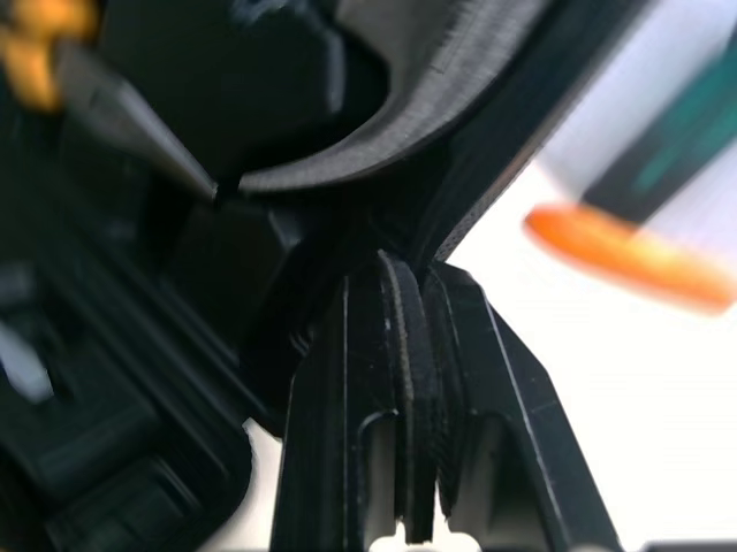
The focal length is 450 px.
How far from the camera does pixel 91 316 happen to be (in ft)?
0.384

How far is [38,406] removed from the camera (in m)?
0.107

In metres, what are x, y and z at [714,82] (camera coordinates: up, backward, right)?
(0.171, -0.395, 0.306)

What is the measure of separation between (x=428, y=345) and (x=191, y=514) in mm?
81

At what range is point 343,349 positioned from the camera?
64mm

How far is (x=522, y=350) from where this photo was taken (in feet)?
0.216

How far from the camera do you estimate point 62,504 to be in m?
0.100

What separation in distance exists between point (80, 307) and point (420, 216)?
94 millimetres

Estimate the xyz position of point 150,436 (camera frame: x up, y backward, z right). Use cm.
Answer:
(-4.0, -11.1, -5.4)

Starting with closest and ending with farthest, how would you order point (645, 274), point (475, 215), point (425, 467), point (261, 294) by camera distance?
point (425, 467)
point (475, 215)
point (261, 294)
point (645, 274)

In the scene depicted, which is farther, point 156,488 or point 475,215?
point 156,488

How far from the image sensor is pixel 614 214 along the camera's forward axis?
460 millimetres

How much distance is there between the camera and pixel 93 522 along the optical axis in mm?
101

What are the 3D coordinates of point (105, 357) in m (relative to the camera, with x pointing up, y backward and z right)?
(-0.021, -0.115, -0.067)

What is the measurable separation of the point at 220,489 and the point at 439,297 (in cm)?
7.8

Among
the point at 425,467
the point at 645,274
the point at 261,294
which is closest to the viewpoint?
the point at 425,467

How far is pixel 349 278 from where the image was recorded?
0.250 ft

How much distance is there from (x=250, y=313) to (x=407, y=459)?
6.1 cm

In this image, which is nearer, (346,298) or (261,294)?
(346,298)

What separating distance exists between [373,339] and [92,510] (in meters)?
0.085

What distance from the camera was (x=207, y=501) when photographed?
0.109 m

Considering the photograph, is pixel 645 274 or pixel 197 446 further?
pixel 645 274

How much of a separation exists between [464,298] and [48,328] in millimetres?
106
